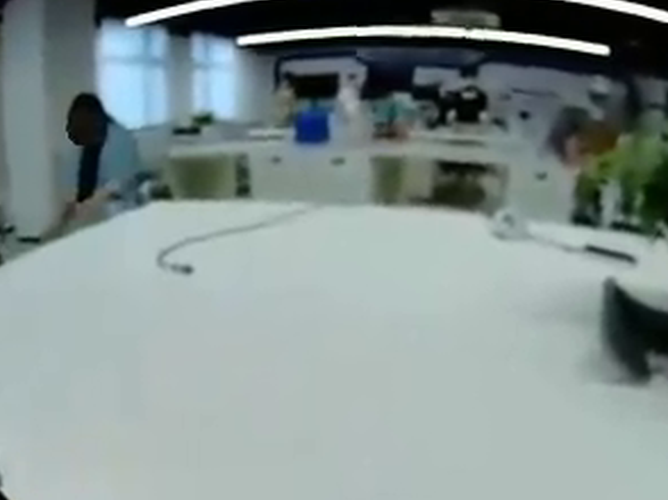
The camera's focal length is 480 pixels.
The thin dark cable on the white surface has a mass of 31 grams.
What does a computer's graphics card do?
It processes and produces the images shown on the screen.

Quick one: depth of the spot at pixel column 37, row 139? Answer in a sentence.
Relative to the camera, the spot at pixel column 37, row 139 sits at a depth of 339.1 centimeters.

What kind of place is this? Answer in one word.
Office

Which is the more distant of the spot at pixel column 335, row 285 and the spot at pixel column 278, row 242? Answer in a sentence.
Between the spot at pixel column 335, row 285 and the spot at pixel column 278, row 242, the more distant from the lens is the spot at pixel column 278, row 242.

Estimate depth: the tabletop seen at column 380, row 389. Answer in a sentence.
The picture puts the tabletop seen at column 380, row 389 at a depth of 41.4 centimeters.

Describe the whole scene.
A large white surface fills the foreground, with a thin dark cable lying on it and a dark object at the right edge. A person in a light blue top is on the left near bright windows. The background is blurry, with white furniture, a bright blue object, other people and green leaves on the right.

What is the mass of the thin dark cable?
31 grams

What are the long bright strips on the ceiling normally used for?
Lighting the room

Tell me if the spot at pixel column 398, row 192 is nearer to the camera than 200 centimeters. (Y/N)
N.

